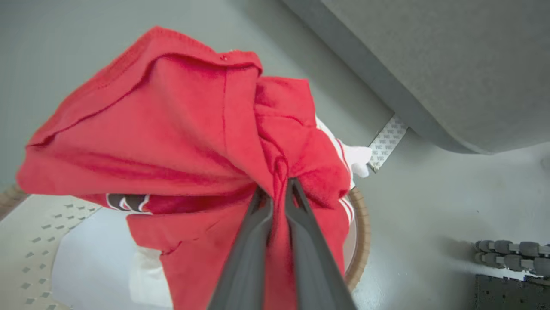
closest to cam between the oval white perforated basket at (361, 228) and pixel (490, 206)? oval white perforated basket at (361, 228)
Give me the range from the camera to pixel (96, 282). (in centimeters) 21.0
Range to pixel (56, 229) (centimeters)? 20.3
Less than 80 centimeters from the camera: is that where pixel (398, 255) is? yep
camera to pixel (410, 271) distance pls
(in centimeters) 36.5
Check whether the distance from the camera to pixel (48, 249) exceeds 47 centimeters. nope
